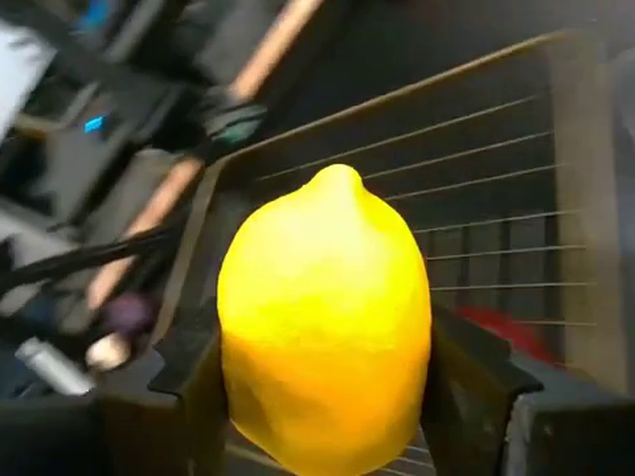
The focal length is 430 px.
Camera distance of the yellow lemon seen at (327, 317)? Give it in centimeters.
7.7
depth from camera for point (266, 155)
Give it in centimeters.
35.7
ok so point (365, 245) and point (64, 189), which one is further away from the camera in this shot
point (64, 189)
Which is the more faraway one, point (422, 273) or point (205, 435)?
point (422, 273)
In three-dimensional space, how far apart are the yellow lemon seen at (327, 317) and point (422, 273)? Give it in centimeters.
2.4
Estimate the camera's range to point (274, 287). Give it in centimeters.
7.9
